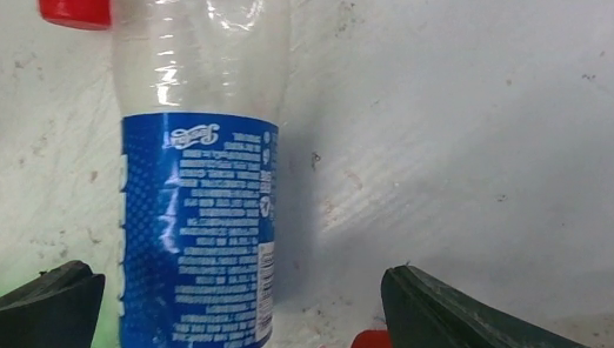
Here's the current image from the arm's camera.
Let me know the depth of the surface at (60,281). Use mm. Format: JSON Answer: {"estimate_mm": 116}
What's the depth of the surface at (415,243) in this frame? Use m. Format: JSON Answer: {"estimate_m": 0.191}
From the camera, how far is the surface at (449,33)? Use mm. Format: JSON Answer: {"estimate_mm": 194}
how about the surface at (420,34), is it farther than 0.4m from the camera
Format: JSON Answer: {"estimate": false}
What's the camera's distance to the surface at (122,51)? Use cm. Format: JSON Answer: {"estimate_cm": 16.2}
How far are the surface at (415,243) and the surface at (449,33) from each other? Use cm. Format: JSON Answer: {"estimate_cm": 7.7}
